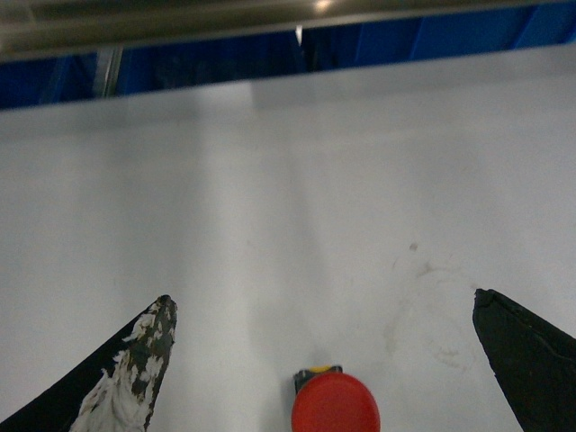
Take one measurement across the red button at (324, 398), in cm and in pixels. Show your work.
Real size ≈ 3.3 cm
Opposite edges: (295, 398), (373, 398)
Size in pixels = 373 - 295 = 78 px
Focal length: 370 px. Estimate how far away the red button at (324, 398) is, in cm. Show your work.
Distance from the camera = focal length × real size / size in pixels = 370 × 3.3 / 78 = 15.7 cm
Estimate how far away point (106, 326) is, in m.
0.236
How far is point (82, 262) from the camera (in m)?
0.253
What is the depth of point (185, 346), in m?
0.231
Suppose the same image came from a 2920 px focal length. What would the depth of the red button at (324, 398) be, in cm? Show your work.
Distance from the camera = focal length × real size / size in pixels = 2920 × 3.3 / 78 = 123.5 cm
